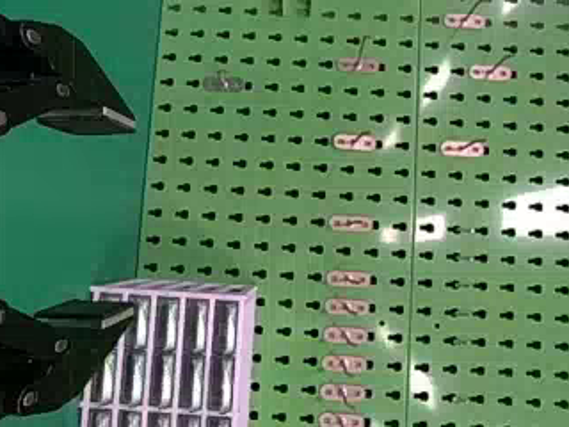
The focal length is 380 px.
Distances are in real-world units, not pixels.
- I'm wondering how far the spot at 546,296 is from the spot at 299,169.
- 499mm.
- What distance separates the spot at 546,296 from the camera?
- 667mm.
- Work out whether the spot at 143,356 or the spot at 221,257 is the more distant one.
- The spot at 221,257.
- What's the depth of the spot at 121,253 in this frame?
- 643mm.
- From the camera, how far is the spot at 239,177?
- 708mm.
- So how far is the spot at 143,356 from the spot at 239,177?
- 336mm.
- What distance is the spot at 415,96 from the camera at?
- 707mm.
